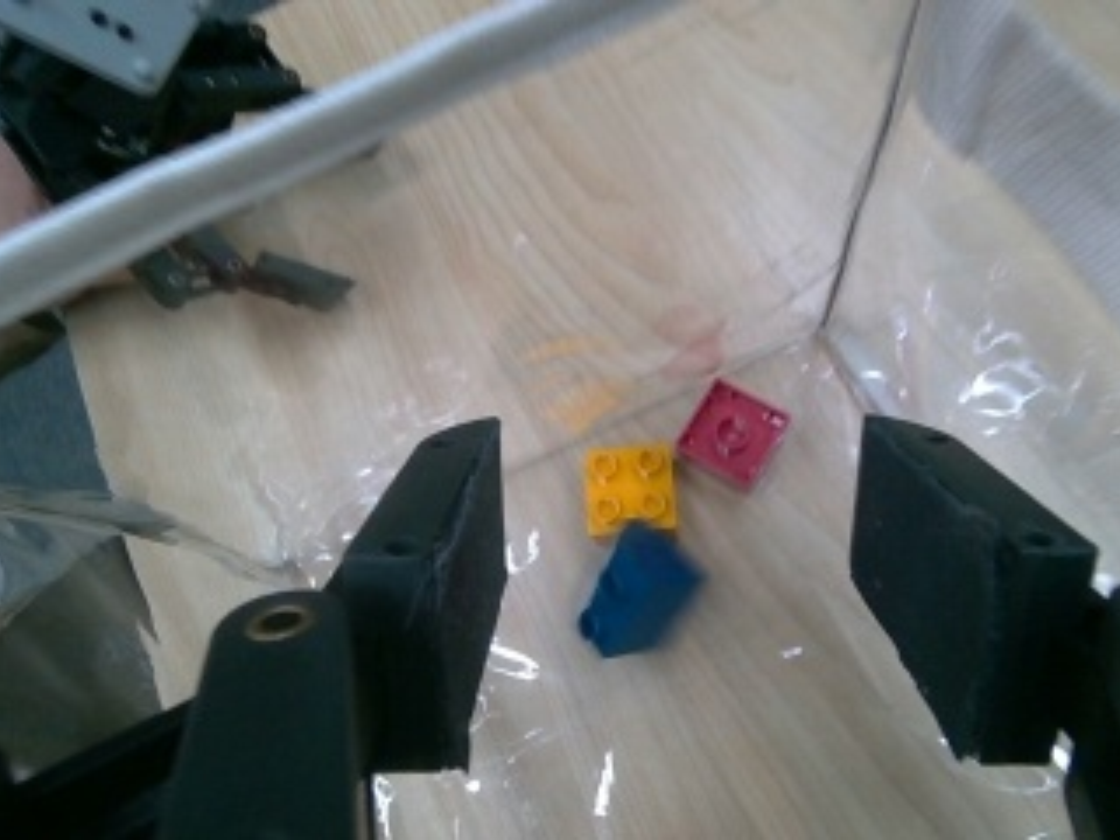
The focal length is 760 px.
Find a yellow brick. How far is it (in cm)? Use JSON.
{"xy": [635, 484], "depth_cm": 27.0}
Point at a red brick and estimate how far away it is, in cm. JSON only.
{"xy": [733, 428], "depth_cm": 28.3}
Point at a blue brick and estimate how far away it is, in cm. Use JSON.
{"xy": [638, 589], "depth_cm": 25.6}
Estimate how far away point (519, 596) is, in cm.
28.2
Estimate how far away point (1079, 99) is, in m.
0.134
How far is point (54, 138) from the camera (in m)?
0.272
